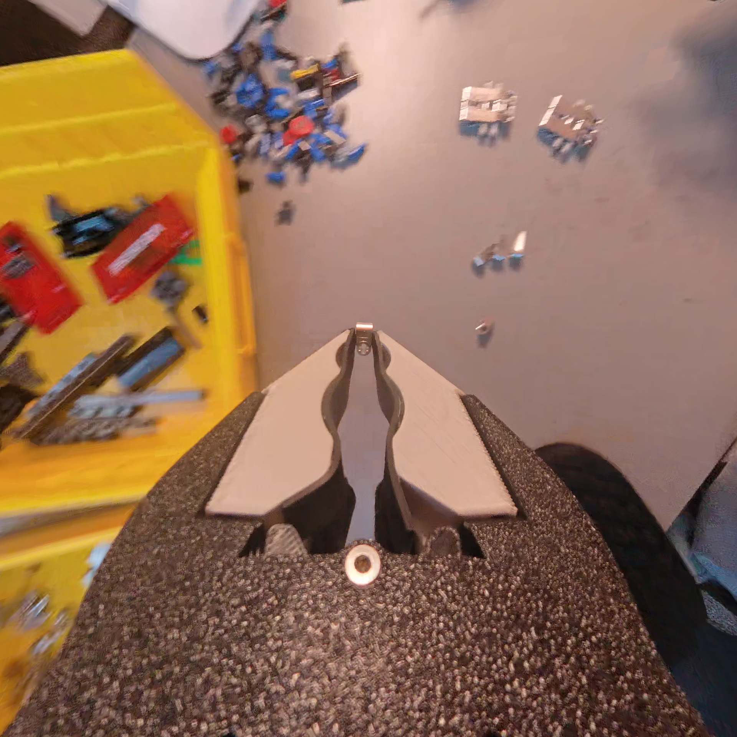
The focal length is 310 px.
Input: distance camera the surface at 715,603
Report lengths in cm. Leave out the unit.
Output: 28.0
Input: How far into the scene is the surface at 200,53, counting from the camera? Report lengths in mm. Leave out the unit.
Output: 247
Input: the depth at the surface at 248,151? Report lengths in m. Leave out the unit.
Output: 0.250
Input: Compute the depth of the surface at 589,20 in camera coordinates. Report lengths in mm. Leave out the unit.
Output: 239
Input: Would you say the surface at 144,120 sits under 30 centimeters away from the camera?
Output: Yes
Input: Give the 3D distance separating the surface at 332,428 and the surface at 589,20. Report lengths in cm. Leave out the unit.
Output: 37.1
